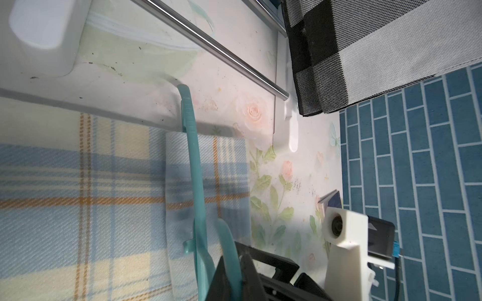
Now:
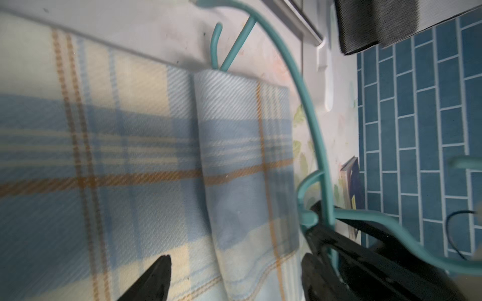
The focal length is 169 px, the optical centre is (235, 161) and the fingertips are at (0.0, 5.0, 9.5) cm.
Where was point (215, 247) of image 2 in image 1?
[168, 257]
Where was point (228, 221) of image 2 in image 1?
[179, 237]
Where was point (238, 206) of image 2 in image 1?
[192, 228]
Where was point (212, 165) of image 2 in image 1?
[171, 195]
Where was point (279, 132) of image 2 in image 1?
[233, 172]
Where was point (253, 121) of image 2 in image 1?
[209, 164]
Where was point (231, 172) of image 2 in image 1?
[186, 201]
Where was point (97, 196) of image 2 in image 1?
[90, 210]
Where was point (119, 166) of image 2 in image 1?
[107, 191]
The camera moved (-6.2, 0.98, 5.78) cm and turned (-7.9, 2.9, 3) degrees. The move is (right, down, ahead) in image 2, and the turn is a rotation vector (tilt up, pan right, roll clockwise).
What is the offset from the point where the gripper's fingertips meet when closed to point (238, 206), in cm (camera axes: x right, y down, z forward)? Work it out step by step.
Match in image 1: (192, 228)
Lens distortion: small
Without the rotation = (192, 228) rotated by (7.9, -2.9, -3) degrees = (188, 205)
Parallax in x = 188 − 238 = -50 px
Pixels from centre = 188 − 235 = -47 px
Depth = (focal length × move right − pixels from centre × move ahead) ÷ parallax = (169 × (-6.2) − (-47) × 5.78) ÷ (-50) = (-1047.8 − (-271.66)) ÷ (-50) = -776.14 ÷ (-50) = 15.5 cm
Right of the camera ≈ 0.3 cm
Down from the camera ≈ 3.9 cm
From the fingertips = (right, down, depth) − fingertips = (0.3, 3.9, 15.5) − (0.0, 5.0, 9.5) = (0.3, -1.1, 6.0) cm
Between the fingers? no
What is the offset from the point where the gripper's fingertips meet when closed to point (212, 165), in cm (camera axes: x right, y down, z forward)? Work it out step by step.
Match in image 1: (171, 195)
Lens distortion: small
Without the rotation = (171, 195) rotated by (7.9, -2.9, -3) degrees = (164, 175)
Parallax in x = 164 − 212 = -48 px
Pixels from centre = 164 − 235 = -71 px
Depth = (focal length × move right − pixels from centre × move ahead) ÷ parallax = (169 × (-6.2) − (-71) × 5.78) ÷ (-48) = (-1047.8 − (-410.38)) ÷ (-48) = -637.42 ÷ (-48) = 13.3 cm
Right of the camera = (x − centre x) × depth ÷ focal length = (212 − 235) × 13.3 ÷ 169 = -1.8 cm
Down from the camera = (y − centre y) × depth ÷ focal length = (165 − 161) × 13.3 ÷ 169 = 0.3 cm
From the fingertips = (right, down, depth) − fingertips = (-1.8, 0.3, 13.3) − (0.0, 5.0, 9.5) = (-1.8, -4.7, 3.8) cm
Between the fingers? no
